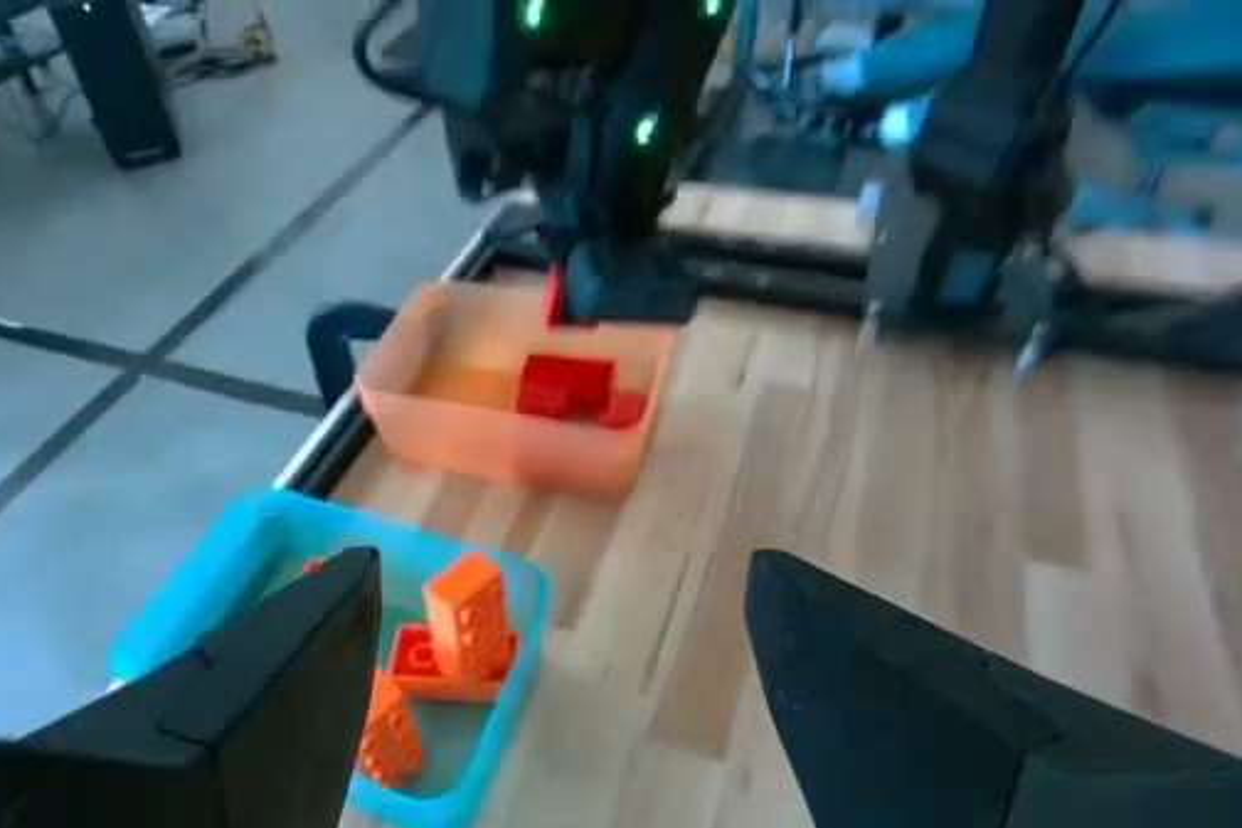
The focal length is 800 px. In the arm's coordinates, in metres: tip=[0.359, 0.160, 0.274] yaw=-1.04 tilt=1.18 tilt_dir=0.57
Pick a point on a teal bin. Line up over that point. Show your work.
Teal bin: at (218, 592)
Going straight down, the gripper lands: below the picture
Gap right in the picture ≈ -0.194 m
Gap up in the picture ≈ 0.202 m
Picture right, in the arm's axes = (cos(yaw), sin(yaw)) = (cos(-1.04), sin(-1.04)) = (0.506, -0.862)
Picture up, in the arm's axes = (-sin(yaw), cos(yaw)) = (0.862, 0.506)
Move = gap right * picture right + gap up * picture up = -0.194 * (0.506, -0.862) + 0.202 * (0.862, 0.506) = (0.076, 0.269) m
New position = tip + move = (0.359, 0.160) + (0.076, 0.269) = (0.435, 0.429) m
Distance to move = sqrt(0.076^2 + 0.269^2) = 0.280 m
Lined up before the move (within 0.02 m)? 0.280 >= 0.02, so no
